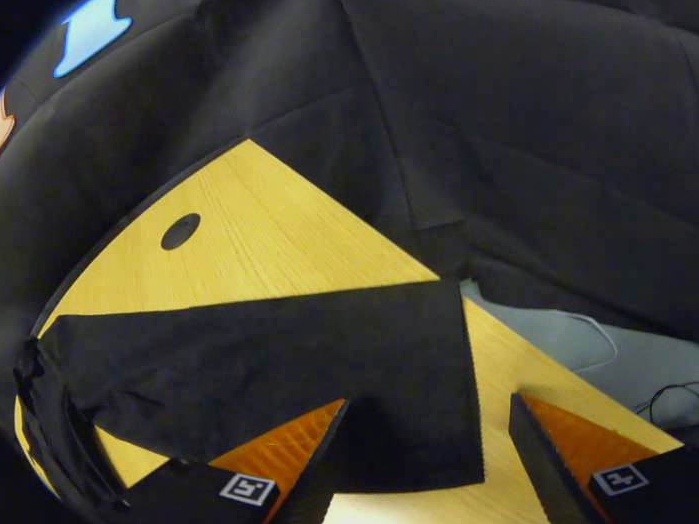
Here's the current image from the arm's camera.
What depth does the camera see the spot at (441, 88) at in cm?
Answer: 53.7 centimeters.
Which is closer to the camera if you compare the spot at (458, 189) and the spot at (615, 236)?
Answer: The spot at (615, 236).
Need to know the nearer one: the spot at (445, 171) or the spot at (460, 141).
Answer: The spot at (460, 141).
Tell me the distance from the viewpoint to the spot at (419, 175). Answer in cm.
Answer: 79.7 centimeters.
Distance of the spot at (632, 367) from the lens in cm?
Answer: 60.4 centimeters.
